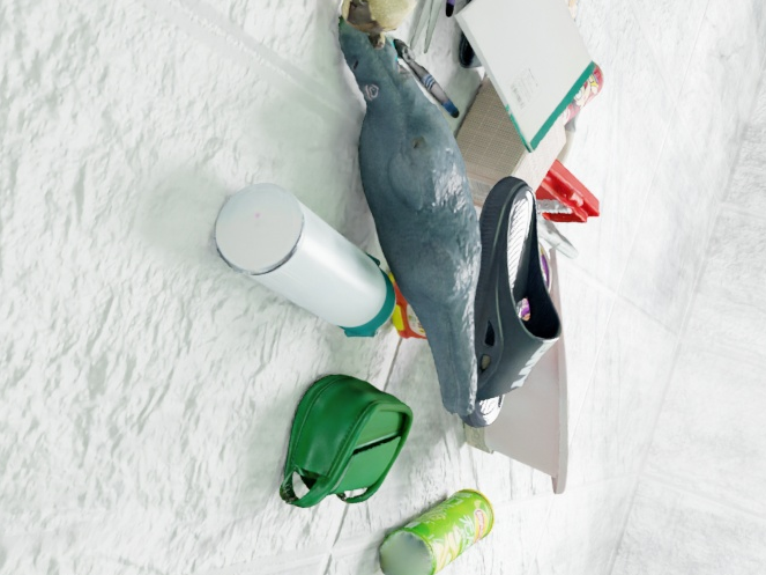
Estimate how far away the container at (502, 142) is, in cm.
111.9
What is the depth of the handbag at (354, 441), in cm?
98.2
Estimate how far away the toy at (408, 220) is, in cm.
90.6
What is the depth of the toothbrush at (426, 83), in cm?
98.9
